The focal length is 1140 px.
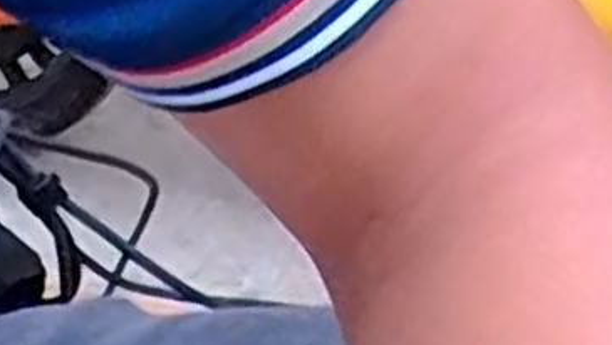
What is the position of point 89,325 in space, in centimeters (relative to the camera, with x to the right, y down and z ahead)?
(-6.9, 4.9, 36.4)

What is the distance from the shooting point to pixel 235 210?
97.1 centimetres

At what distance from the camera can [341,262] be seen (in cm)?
21.0

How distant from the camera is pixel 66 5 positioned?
0.668 feet

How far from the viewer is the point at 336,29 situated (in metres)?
0.180

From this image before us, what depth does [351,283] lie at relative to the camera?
0.209 metres

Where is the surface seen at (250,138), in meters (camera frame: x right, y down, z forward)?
(-0.011, -0.007, 0.218)

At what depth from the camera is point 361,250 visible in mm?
204

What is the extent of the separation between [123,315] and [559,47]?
0.210 m

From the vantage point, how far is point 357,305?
0.208 metres

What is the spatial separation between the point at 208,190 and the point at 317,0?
81.4cm

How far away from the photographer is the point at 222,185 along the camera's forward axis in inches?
38.54

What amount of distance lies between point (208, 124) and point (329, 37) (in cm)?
5.5

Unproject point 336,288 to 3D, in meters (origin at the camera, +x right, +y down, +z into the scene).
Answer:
(0.006, 0.022, 0.213)

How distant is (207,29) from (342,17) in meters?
0.028

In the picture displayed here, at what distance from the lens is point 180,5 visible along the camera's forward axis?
0.199m
